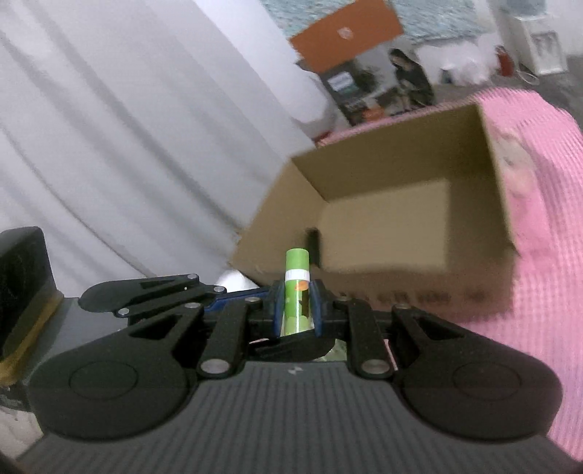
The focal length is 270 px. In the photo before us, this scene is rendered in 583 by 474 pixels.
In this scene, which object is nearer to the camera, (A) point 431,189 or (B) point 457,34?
(A) point 431,189

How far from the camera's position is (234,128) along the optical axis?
4.928 feet

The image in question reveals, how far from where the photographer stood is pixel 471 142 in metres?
0.296

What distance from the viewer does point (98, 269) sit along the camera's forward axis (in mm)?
946

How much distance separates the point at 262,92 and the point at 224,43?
0.374 m

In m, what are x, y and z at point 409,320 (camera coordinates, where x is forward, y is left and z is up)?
(0.078, -0.036, -0.031)

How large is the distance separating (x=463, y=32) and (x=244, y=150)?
1.592 meters

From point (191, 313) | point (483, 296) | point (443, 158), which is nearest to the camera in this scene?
point (191, 313)

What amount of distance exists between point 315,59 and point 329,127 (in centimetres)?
77.9

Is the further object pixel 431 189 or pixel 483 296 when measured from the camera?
pixel 431 189

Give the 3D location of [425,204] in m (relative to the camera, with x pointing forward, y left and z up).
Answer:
(0.368, -0.190, 0.029)

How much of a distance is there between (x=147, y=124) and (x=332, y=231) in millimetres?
1164

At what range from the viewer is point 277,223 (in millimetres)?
419

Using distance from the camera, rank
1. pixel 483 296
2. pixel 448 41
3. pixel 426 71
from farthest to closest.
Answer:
pixel 426 71 → pixel 448 41 → pixel 483 296

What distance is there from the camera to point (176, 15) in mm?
1096

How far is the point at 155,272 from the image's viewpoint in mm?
1147

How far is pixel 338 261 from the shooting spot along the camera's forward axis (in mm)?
404

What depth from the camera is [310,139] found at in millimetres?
1606

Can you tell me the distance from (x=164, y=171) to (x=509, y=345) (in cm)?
139.8

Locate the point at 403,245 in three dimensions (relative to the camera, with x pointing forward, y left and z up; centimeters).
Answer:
(34.8, -14.6, -3.0)

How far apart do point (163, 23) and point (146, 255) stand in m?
1.341

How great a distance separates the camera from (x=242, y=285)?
0.325m
